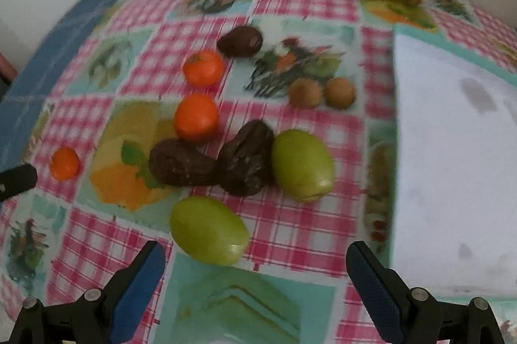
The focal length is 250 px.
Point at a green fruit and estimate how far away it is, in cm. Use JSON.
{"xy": [209, 231], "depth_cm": 13.5}
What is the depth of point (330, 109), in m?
0.19
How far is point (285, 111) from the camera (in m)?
0.19
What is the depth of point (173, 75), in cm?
22.8
